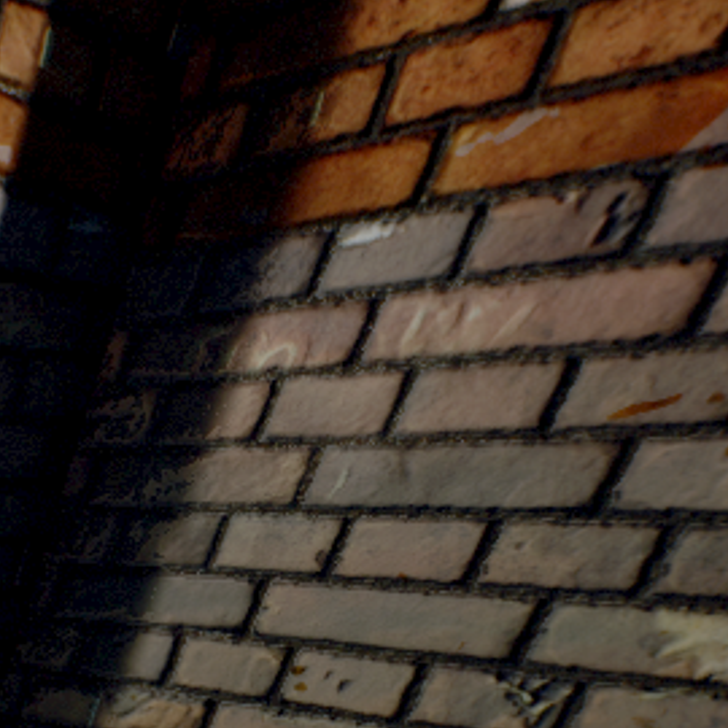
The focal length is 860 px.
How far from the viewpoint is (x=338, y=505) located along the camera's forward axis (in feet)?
3.31

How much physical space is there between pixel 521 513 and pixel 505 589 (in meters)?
0.08

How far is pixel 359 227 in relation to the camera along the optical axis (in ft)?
3.35

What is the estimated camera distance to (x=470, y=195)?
0.97m

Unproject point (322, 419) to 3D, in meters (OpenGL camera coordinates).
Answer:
(-0.05, -0.07, -1.03)

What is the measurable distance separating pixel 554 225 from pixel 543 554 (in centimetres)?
33

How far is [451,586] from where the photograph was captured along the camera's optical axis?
3.09ft

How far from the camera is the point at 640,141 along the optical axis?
2.95 ft

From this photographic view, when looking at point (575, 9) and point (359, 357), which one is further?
point (359, 357)

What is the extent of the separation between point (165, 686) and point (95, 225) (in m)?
0.61

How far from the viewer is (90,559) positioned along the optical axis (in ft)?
3.85

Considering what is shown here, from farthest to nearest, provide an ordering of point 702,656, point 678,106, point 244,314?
point 244,314 → point 678,106 → point 702,656

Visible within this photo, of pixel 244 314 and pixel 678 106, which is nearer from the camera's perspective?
pixel 678 106

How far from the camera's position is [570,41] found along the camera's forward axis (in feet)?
3.06

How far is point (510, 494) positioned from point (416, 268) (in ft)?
0.88

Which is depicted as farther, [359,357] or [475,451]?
[359,357]

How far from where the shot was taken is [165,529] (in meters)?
1.12

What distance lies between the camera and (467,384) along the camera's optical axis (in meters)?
0.95

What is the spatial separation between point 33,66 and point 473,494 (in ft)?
2.13

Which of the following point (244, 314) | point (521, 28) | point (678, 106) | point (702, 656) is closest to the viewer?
point (702, 656)

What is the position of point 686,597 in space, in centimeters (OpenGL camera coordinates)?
(31, -23, -84)

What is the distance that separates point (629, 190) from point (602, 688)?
0.49 meters

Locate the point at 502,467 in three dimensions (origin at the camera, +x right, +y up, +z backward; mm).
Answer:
(145, -117, -929)
